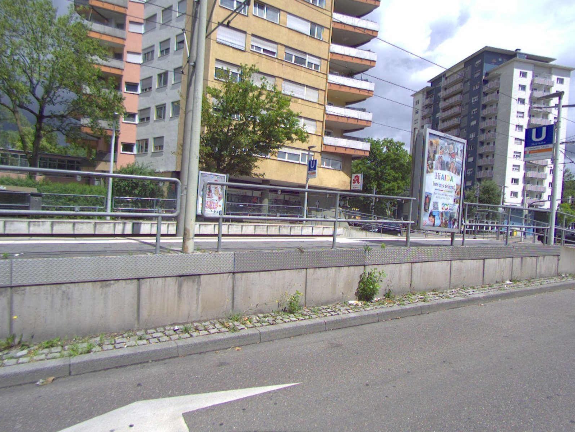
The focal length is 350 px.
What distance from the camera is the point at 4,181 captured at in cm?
1954

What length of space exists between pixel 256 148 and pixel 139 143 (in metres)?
14.0

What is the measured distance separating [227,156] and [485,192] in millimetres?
51777

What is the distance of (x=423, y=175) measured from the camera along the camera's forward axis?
22.8ft

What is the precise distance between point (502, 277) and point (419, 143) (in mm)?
4018

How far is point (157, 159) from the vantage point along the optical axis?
30714mm

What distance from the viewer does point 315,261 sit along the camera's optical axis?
5.49 meters

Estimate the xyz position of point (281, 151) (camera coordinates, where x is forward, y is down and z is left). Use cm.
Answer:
(3153, -555, 53)

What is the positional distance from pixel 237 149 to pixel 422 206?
18191 mm

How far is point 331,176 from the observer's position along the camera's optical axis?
33.8 meters

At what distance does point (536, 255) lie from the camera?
939cm

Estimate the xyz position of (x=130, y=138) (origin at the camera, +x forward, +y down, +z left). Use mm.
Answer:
(33013, -7102, 14923)

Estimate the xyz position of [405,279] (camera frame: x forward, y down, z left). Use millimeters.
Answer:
(6594, 1120, -2172)

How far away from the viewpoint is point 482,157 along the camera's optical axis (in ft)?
269

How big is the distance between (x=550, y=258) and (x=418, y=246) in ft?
18.5

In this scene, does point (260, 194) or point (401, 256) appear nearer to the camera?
point (401, 256)

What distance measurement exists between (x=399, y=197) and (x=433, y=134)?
4.90 ft

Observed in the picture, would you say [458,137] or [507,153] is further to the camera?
[507,153]

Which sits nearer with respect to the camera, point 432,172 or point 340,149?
point 432,172

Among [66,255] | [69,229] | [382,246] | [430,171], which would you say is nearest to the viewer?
[66,255]

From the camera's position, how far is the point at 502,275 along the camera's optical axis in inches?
333

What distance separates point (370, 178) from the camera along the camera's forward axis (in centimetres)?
4112

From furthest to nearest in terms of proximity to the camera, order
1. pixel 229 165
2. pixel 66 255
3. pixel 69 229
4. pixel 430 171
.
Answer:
1. pixel 229 165
2. pixel 69 229
3. pixel 430 171
4. pixel 66 255
